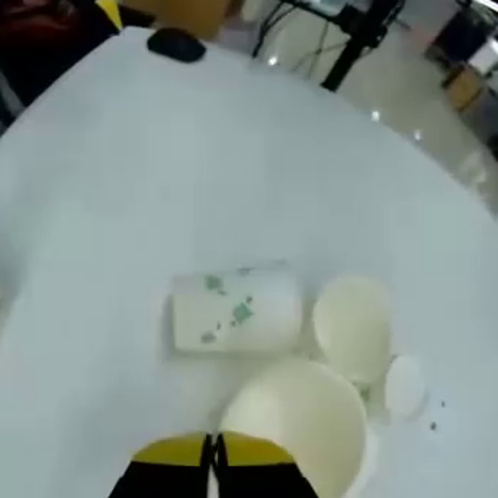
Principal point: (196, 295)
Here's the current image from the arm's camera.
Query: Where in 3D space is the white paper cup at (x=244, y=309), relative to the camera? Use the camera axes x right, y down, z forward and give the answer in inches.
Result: (0.9, 0.3, 7.8)
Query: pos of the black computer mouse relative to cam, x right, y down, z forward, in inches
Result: (-2.0, -15.2, 13.9)
